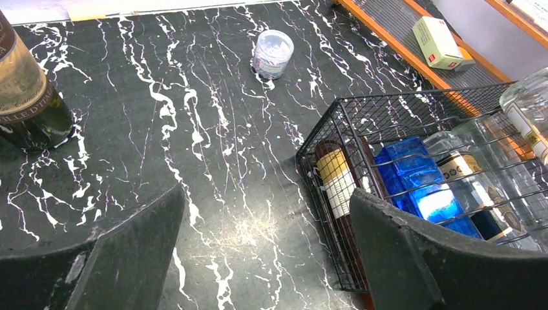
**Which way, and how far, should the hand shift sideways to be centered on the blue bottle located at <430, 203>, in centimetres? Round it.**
right: 22

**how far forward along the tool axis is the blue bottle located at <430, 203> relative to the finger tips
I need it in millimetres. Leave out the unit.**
106

